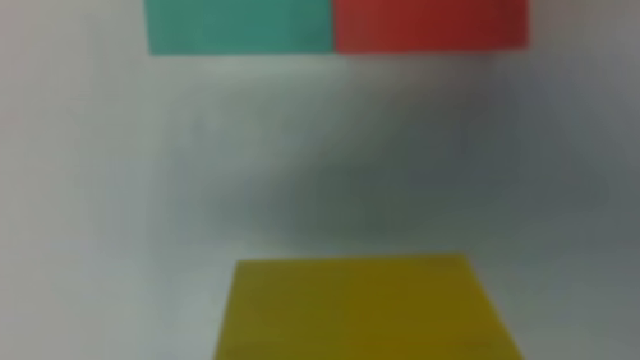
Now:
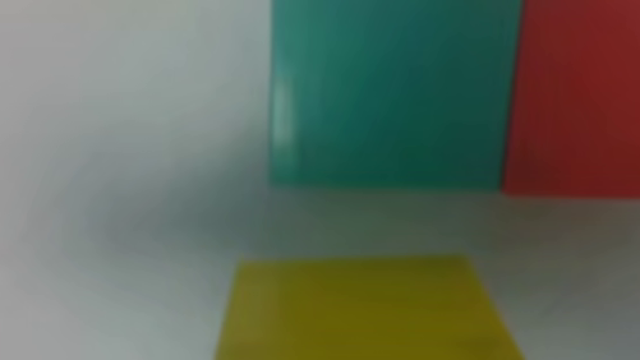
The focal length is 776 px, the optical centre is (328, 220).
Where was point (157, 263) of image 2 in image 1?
[93, 167]
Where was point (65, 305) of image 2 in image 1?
[21, 207]
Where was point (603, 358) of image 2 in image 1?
[473, 231]
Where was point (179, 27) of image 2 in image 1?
out of view
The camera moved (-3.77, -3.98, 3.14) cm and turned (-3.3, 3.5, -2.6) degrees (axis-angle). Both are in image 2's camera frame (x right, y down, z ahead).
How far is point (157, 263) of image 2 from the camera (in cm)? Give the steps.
In image 1: (93, 167)
Lens distortion: small
Corrected for the turn = (93, 167) rotated by (3.3, -3.5, 2.6) degrees = (42, 108)
Shift in y = 108 − 263 = -155 px
Pixels from centre = 108 − 220 = -112 px
Depth = (focal length × move down − pixels from centre × move ahead) / shift = (776 × (-3.98) − (-112) × 3.14) / (-155) = (-3088.48 − (-351.68)) / (-155) = -2736.8 / (-155) = 17.7 cm
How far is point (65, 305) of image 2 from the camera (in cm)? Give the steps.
In image 1: (21, 207)
Lens distortion: small
Corrected for the turn = (21, 207) rotated by (3.3, -3.5, 2.6) degrees = (-34, 146)
Shift in y = 146 − 305 = -159 px
Pixels from centre = 146 − 220 = -74 px
Depth = (focal length × move down − pixels from centre × move ahead) / shift = (776 × (-3.98) − (-74) × 3.14) / (-159) = (-3088.48 − (-232.36)) / (-159) = -2856.12 / (-159) = 18.0 cm
